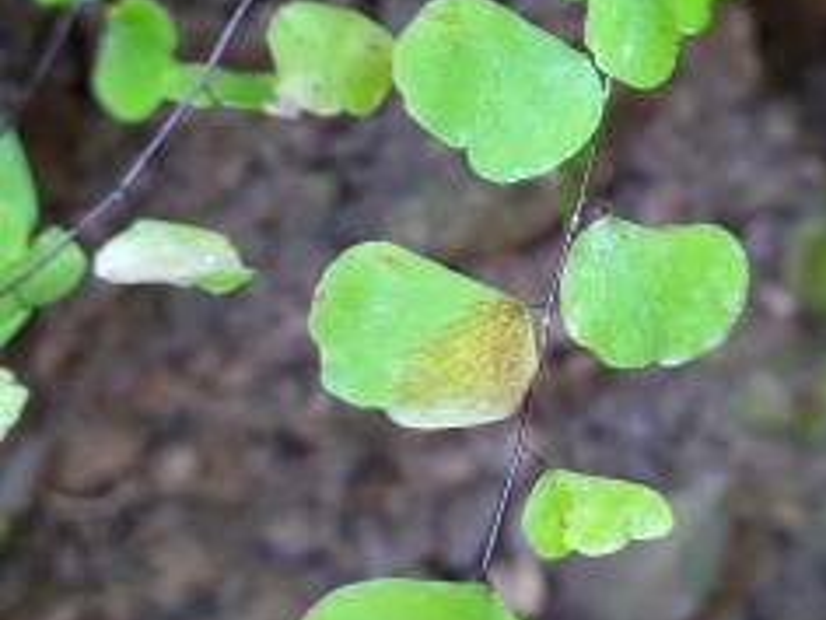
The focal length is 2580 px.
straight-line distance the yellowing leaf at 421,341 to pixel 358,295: 0.6 cm
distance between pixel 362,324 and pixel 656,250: 2.2 cm
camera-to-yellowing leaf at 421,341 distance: 18.3 cm
